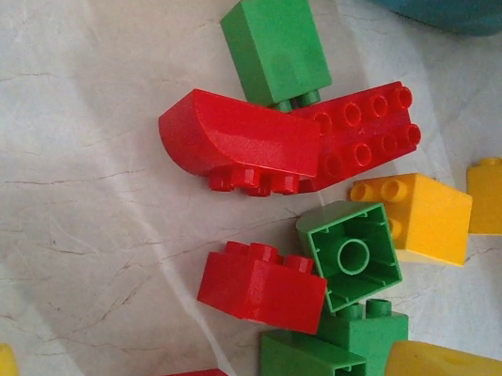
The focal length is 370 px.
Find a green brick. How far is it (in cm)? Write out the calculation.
Pixel: (271, 34)
Endpoints: (235, 64), (319, 39)
Size in pixels = √((319 − 235)² + (64 − 39)²) = 88 px
True size ≈ 3.5 cm
Depth = focal length × true size ÷ size in pixels = 370 × 3.5 ÷ 88 = 14.7 cm
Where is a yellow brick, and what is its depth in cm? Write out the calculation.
Pixel: (486, 177)
Endpoints: (485, 159), (485, 233)
Size in pixels = 233 − 159 = 74 px
True size ≈ 4.2 cm
Depth = focal length × true size ÷ size in pixels = 370 × 4.2 ÷ 74 = 21.0 cm
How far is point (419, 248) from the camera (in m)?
0.145
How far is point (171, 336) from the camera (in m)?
0.135
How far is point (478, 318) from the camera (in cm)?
21.5
